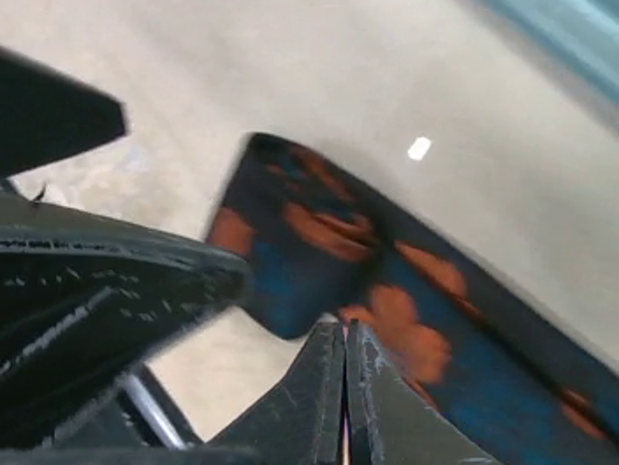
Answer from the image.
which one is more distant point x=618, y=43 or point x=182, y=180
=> Point x=182, y=180.
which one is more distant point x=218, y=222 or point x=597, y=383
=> Point x=218, y=222.
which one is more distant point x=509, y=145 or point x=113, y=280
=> Point x=509, y=145.
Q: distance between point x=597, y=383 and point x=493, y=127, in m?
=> 0.087 m.
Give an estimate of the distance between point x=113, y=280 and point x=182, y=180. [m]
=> 0.178 m.
